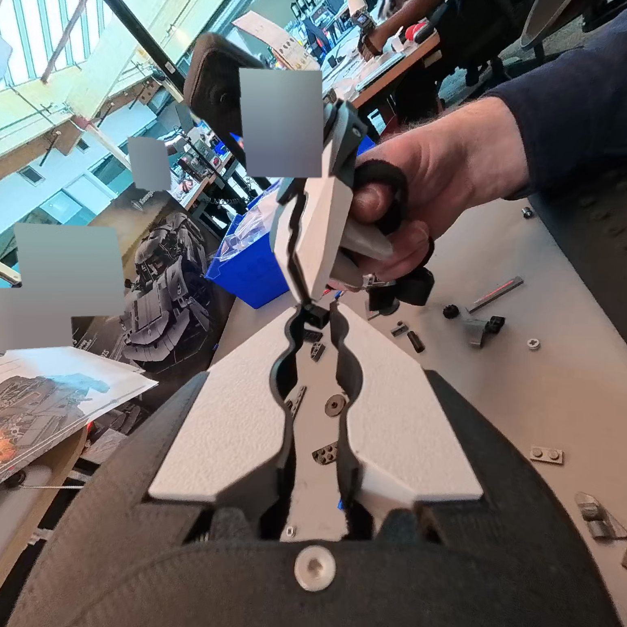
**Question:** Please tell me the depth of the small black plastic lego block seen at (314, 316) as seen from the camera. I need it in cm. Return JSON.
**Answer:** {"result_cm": 14.3}

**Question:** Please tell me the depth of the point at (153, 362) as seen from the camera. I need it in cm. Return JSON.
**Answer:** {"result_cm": 49.2}

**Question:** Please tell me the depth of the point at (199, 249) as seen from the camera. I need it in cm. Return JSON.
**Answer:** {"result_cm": 65.7}

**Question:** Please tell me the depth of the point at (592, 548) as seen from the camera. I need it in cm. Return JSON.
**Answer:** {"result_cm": 15.1}

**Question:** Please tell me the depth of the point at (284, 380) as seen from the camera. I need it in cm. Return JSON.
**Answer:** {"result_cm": 9.8}

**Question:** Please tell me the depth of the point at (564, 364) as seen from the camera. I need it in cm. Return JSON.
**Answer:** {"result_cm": 21.5}

